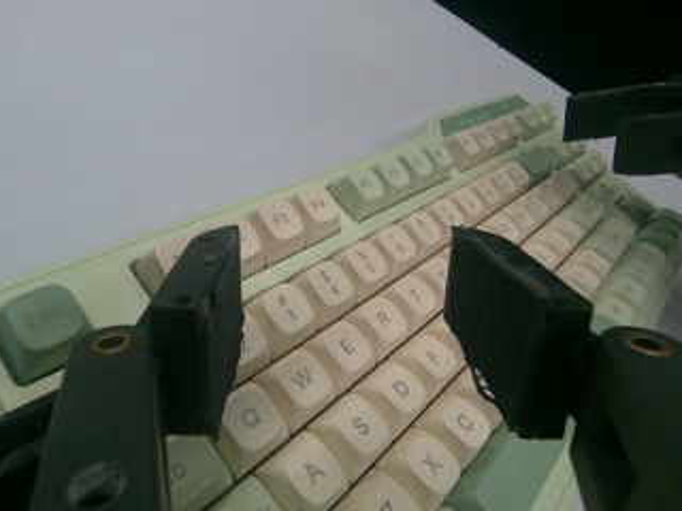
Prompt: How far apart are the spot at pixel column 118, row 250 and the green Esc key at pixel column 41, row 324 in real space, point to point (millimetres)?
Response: 35 mm.

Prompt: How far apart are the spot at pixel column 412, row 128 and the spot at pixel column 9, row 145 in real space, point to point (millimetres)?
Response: 236 mm.

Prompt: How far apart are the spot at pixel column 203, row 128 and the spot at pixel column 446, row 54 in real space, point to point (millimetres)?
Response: 302 mm.

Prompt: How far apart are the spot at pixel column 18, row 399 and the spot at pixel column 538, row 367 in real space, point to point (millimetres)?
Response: 105 mm.

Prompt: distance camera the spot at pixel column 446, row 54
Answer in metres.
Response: 0.448 m.

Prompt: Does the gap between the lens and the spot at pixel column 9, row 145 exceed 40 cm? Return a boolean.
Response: False

